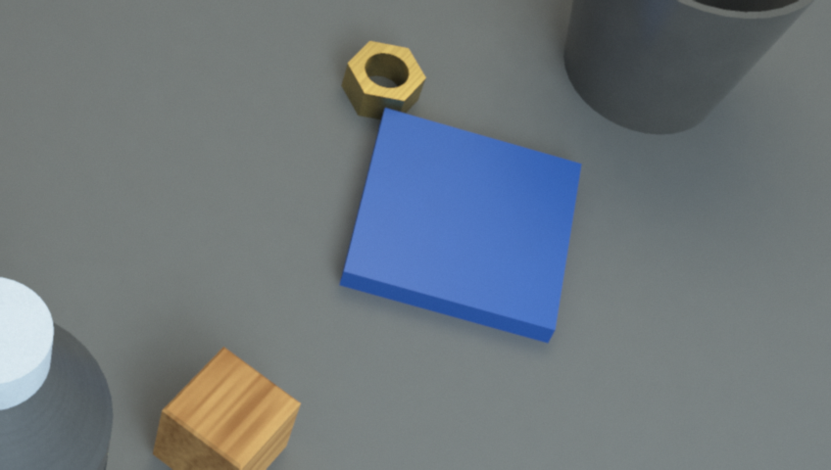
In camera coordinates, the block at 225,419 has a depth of 543 mm.
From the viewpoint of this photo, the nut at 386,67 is 670 mm away.
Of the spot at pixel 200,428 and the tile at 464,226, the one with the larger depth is the tile at 464,226.
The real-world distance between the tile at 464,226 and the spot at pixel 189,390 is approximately 132 mm.
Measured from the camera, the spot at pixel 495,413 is 601 mm away.
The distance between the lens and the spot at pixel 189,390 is 546 mm.
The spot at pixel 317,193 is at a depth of 637 mm.
